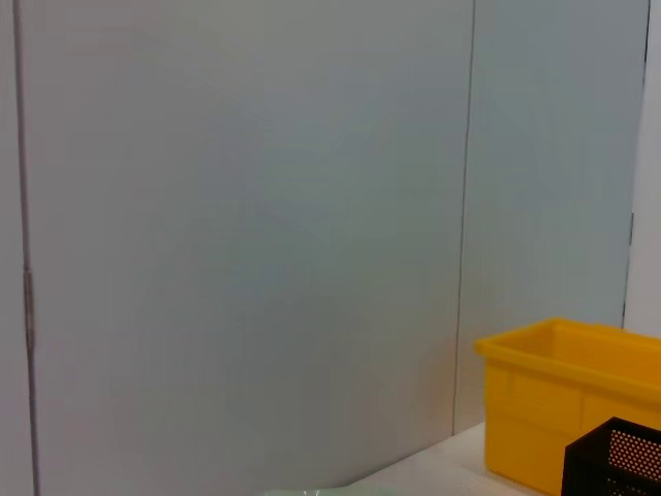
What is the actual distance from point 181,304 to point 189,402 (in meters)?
0.069

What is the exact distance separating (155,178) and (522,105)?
42.9 centimetres

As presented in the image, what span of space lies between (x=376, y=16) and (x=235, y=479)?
1.228ft

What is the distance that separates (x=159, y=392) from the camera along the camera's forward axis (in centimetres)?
41.4

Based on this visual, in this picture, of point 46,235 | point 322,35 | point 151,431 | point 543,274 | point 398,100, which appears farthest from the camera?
point 543,274

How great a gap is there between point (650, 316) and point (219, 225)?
0.720 meters

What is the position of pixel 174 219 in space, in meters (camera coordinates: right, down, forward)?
(-0.096, -0.020, 0.406)

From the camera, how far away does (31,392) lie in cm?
35.9

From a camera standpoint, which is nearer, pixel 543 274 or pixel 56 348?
pixel 56 348

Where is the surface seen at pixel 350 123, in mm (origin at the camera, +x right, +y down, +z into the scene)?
(22, -102, 500)

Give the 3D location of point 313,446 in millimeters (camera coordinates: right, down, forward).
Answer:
(-8, 159, 513)

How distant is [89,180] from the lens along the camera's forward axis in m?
0.367

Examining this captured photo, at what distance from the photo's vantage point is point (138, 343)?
15.73 inches

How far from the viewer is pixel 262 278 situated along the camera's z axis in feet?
1.505

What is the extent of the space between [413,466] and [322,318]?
7.04 inches

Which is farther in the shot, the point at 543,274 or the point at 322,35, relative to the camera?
the point at 543,274

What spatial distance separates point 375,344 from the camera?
54.9 centimetres

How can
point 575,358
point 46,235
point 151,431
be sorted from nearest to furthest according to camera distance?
point 46,235 < point 151,431 < point 575,358

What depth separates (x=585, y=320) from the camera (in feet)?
2.725

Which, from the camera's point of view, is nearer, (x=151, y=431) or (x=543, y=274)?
(x=151, y=431)

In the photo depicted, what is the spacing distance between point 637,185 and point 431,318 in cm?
47.2

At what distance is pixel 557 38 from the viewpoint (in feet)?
2.301

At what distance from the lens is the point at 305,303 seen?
489mm
